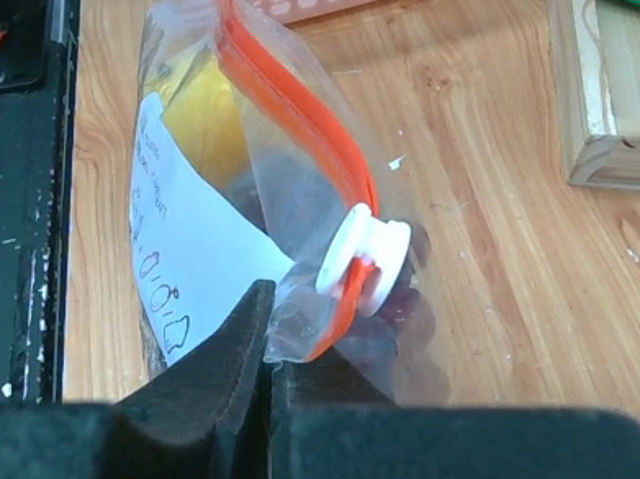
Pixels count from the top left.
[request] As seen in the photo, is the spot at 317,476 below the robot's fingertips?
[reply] Yes.
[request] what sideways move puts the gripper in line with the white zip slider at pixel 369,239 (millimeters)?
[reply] 17 mm to the right.
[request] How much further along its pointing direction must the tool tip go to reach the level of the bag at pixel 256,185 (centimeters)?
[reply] The bag at pixel 256,185 is 2.8 cm ahead.
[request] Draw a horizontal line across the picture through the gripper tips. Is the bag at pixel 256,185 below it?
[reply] No.
